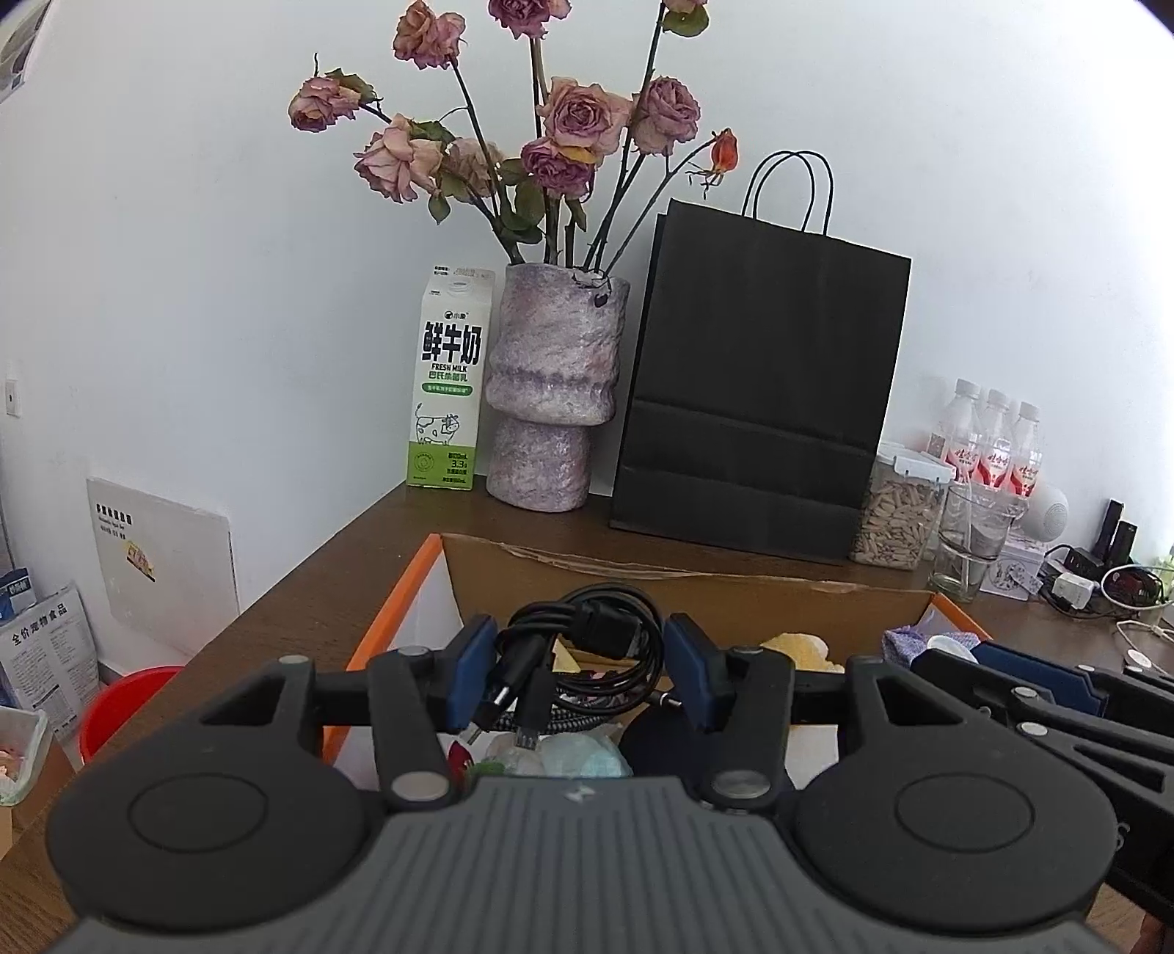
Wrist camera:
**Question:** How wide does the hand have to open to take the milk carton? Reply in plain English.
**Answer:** 6.9 centimeters

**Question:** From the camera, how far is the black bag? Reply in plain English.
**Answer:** It's about 48.4 centimeters away.

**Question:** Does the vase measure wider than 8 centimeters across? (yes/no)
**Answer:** yes

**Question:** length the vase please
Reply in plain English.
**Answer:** around 23.9 centimeters

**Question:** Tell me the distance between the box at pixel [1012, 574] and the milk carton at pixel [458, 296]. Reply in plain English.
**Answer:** It's about 69.2 centimeters.

